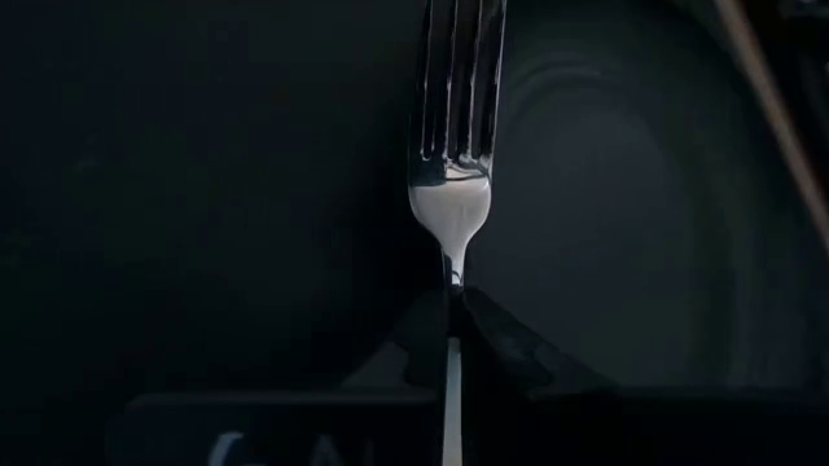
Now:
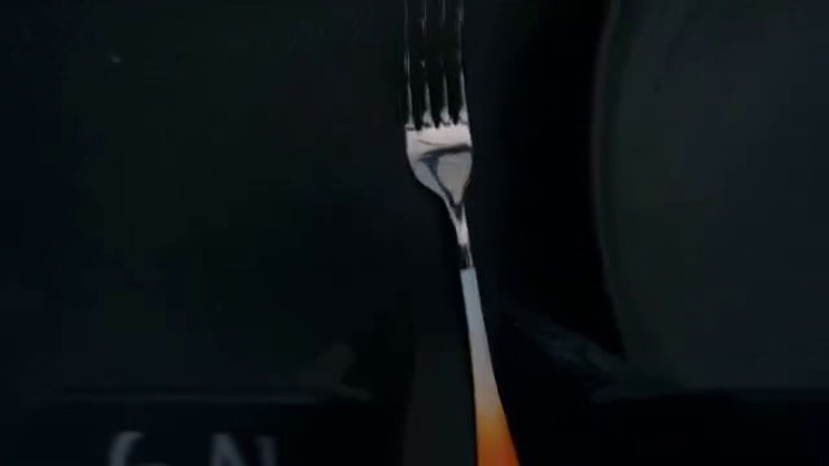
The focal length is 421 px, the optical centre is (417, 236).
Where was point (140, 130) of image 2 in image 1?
[121, 231]
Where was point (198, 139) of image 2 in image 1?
[186, 236]
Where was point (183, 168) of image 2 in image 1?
[170, 267]
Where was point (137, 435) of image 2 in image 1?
on the gripper
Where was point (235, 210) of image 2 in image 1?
[227, 303]
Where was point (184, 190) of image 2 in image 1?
[171, 289]
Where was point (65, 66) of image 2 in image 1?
[37, 171]
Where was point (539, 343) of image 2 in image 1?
on the gripper
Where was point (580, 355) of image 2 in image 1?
on the gripper
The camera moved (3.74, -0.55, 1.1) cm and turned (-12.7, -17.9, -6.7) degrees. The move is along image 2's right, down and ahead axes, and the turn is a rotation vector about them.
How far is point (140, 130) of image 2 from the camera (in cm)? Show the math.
Match in image 1: (121, 231)
Lens distortion: small
Corrected for the turn = (121, 231) rotated by (12.7, 17.9, 6.7) degrees = (288, 119)
Shift in x = 288 - 140 = 148 px
Pixels from centre = 288 - 417 = -129 px
Depth = (focal length * move right - pixels from centre * move ahead) / shift = (421 * 3.74 - (-129) * 1.1) / 148 = (1574.54 - (-141.9)) / 148 = 1716.44 / 148 = 11.6 cm
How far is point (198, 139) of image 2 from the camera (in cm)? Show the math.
Match in image 1: (186, 236)
Lens distortion: small
Corrected for the turn = (186, 236) rotated by (12.7, 17.9, 6.7) degrees = (339, 128)
Shift in x = 339 - 198 = 141 px
Pixels from centre = 339 - 417 = -78 px
Depth = (focal length * move right - pixels from centre * move ahead) / shift = (421 * 3.74 - (-78) * 1.1) / 141 = (1574.54 - (-85.8)) / 141 = 1660.34 / 141 = 11.8 cm
